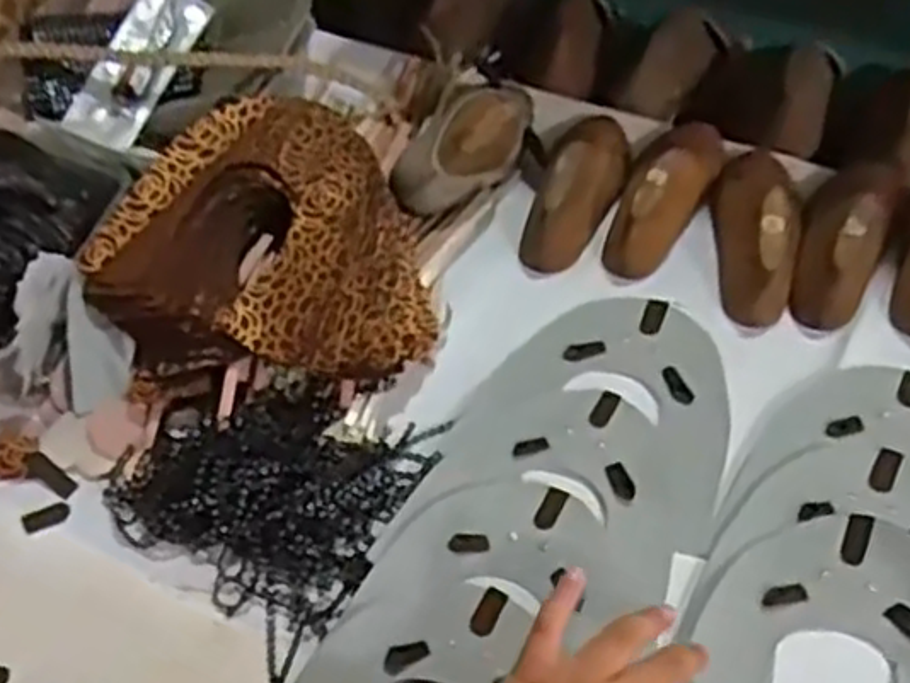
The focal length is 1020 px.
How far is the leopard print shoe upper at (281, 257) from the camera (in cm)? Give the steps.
Endpoints: (79, 252), (416, 254)
Actual span: about 19.7 cm
Apparent span = sqrt((416 - 79)^2 + (254 - 252)^2) = 337 px
Depth = focal length * actual span / apparent span = 1020 * 19.7 / 337 = 59.6 cm
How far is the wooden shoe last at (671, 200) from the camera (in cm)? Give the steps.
Endpoints: (703, 123), (612, 275)
Actual span: about 11.4 cm
Apparent span = sqrt((703 - 612)^2 + (275 - 123)^2) = 177 px
Depth = focal length * actual span / apparent span = 1020 * 11.4 / 177 = 65.7 cm
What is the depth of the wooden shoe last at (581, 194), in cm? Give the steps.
Endpoints: (611, 117), (534, 272)
Actual span: about 11.3 cm
Apparent span = sqrt((611 - 534)^2 + (272 - 117)^2) = 173 px
Depth = focal length * actual span / apparent span = 1020 * 11.3 / 173 = 66.6 cm
